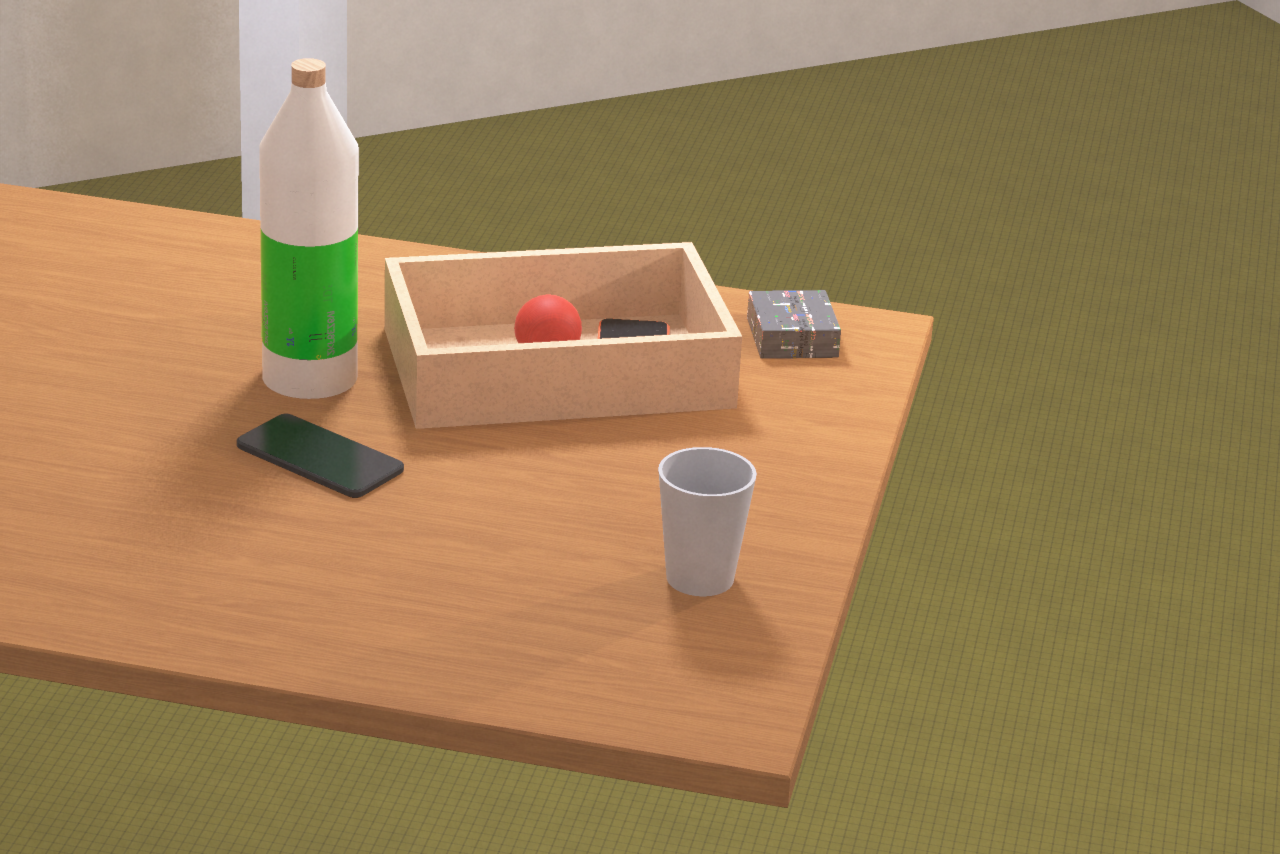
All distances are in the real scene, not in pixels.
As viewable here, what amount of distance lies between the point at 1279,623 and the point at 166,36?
2.173 meters

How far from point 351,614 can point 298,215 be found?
1.358 feet

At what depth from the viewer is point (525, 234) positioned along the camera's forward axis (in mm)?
5070

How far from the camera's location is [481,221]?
5.106 meters

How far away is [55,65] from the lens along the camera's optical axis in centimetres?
505.0

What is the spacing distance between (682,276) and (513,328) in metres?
0.172

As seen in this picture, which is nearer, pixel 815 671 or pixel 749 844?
pixel 815 671

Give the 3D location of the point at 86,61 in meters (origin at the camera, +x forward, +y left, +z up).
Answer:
(5.074, 0.934, 0.617)

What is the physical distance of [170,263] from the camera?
2.991 metres

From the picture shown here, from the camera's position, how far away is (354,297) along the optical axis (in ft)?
9.006

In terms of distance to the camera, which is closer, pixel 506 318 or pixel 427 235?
pixel 506 318

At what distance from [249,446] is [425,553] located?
0.227 meters

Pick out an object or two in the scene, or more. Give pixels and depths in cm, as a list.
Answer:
- box [793,324]: 287.2 cm
- cup [704,517]: 244.8 cm

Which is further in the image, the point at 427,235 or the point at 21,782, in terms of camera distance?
the point at 427,235

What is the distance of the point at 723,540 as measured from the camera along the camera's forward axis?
2.467 metres

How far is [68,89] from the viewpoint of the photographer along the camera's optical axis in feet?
16.672

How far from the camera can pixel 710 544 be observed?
2465 mm

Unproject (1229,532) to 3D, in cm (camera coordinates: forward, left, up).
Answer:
(431.7, -84.6, -15.1)
